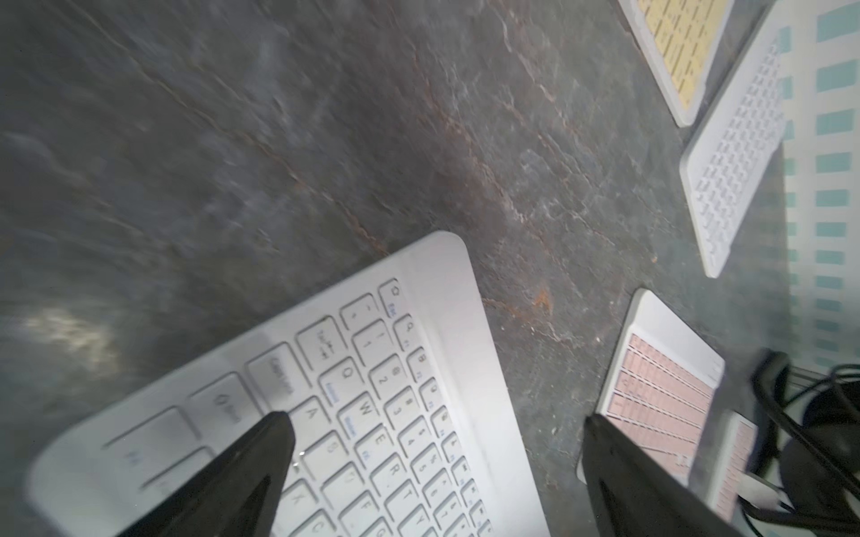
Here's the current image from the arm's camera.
<question>quick check: the white keys near (386, 377) left or right of the tool tip
Reply in plain English.</question>
<answer>Left for the white keys near (386, 377).</answer>
<question>What distance along the pointing axis separates the jaws from the white keys near (386, 377)? A rough figure will do. Reply in plain English.</question>
<answer>3 centimeters from the fingertips.</answer>
